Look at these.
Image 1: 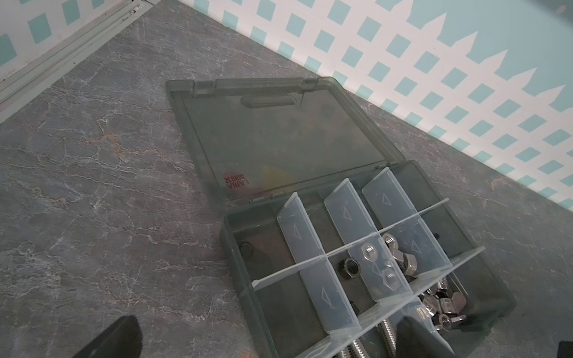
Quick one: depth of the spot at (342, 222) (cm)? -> 31.7 cm
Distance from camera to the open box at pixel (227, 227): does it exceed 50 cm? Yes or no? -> No
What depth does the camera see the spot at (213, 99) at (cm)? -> 36.1 cm
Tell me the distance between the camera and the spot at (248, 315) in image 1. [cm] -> 23.1 cm
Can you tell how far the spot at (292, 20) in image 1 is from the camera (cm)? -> 48.6 cm
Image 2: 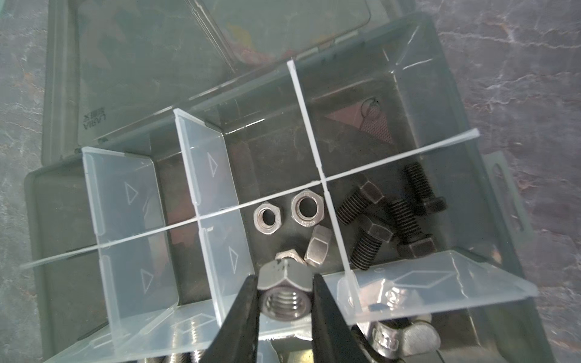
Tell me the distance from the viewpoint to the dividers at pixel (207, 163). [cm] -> 13.8 cm
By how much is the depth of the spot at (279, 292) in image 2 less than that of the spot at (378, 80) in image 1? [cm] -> 45.0 cm
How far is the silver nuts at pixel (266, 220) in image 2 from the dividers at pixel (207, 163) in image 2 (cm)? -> 6.0 cm
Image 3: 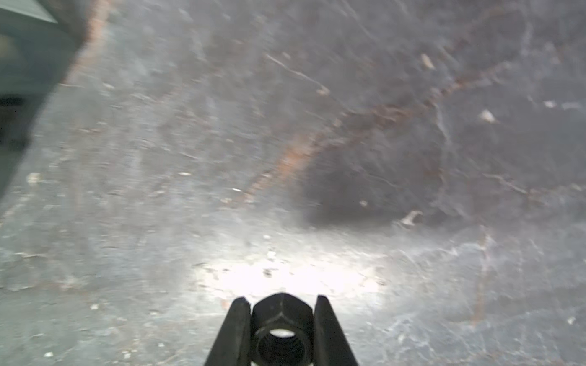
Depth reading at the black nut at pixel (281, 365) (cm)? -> 8.8 cm
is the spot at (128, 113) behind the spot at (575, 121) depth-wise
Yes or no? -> Yes
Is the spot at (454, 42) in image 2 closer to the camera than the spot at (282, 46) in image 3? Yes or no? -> No
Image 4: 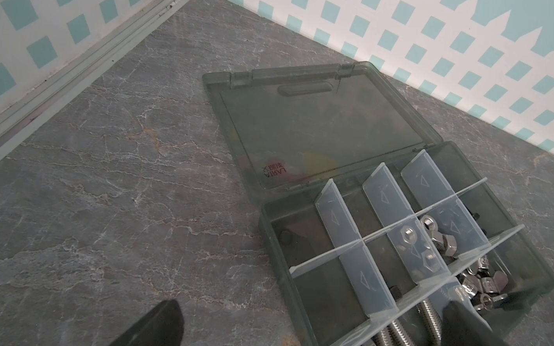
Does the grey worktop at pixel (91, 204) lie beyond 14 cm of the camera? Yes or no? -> Yes
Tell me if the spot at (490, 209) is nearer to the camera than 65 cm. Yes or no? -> Yes
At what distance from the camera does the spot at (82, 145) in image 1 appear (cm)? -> 25.5 cm
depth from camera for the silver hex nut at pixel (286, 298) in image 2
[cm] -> 8.6 cm
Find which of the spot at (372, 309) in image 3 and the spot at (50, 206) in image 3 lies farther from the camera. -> The spot at (50, 206) in image 3
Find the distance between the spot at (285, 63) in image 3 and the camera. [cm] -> 11.6 cm
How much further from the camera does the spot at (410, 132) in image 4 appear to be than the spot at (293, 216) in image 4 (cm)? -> 10.3 cm
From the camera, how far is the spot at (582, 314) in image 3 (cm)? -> 12.1 cm
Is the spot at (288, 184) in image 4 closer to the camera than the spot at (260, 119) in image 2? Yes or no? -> No
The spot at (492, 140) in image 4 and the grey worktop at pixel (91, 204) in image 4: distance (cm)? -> 61.5 cm
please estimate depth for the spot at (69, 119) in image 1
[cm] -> 26.4 cm
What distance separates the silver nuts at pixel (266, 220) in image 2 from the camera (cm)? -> 16.0 cm
